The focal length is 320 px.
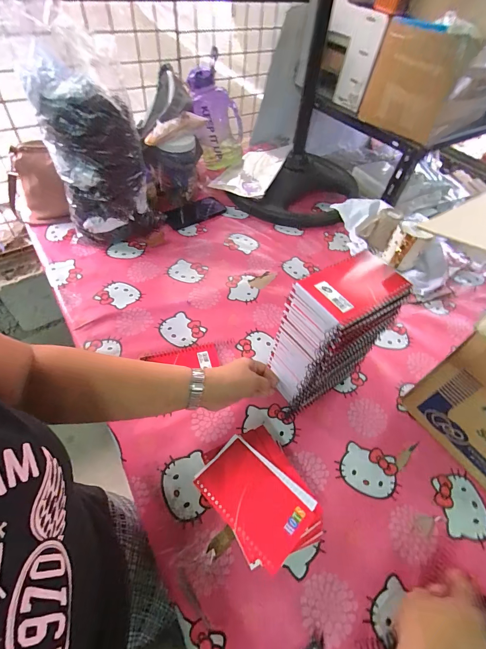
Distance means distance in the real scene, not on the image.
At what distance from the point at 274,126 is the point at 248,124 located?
9.7 cm

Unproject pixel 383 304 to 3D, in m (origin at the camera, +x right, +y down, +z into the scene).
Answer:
(0.171, -0.024, 0.383)

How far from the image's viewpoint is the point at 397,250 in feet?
2.342

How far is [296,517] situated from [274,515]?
2.7 cm

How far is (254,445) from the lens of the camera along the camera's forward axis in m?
0.427

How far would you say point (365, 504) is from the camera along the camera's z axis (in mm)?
441

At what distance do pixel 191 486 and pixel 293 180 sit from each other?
32.81 inches

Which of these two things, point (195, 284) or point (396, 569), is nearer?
point (396, 569)

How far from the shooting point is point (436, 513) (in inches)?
17.21

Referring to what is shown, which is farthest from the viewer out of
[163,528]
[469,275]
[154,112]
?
[154,112]

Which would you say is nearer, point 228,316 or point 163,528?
point 163,528

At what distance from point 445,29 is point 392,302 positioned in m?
0.706

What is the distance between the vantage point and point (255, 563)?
351 millimetres

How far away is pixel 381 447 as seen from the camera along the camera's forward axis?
0.492 metres

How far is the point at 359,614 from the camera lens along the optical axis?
14.41 inches

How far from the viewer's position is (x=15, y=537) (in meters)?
0.198

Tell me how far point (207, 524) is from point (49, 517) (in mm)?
243

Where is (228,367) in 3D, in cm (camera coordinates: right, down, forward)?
(-2.0, 6.1, 44.7)

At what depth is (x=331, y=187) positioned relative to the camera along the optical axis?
36.02 inches

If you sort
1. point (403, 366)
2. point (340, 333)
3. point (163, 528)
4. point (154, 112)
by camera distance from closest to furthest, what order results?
point (340, 333) → point (163, 528) → point (403, 366) → point (154, 112)

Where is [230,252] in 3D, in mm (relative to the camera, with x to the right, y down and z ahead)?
(-29, -174, 765)

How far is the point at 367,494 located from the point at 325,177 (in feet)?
2.658

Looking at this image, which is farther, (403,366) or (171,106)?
(171,106)
